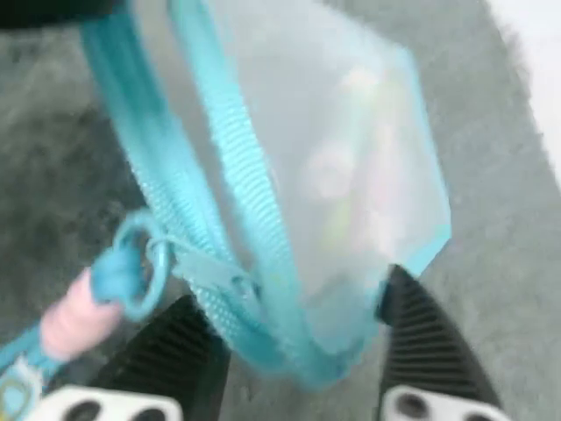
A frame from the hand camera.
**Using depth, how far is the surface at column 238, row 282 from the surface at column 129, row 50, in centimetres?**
around 6.9 centimetres

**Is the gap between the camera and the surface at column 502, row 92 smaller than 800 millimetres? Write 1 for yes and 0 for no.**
1

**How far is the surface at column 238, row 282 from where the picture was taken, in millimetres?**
around 104 millimetres

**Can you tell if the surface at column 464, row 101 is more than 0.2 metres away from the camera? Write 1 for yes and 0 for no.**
1

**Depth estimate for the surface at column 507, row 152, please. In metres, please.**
around 0.352 metres

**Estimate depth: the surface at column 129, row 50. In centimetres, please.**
around 10.7 centimetres

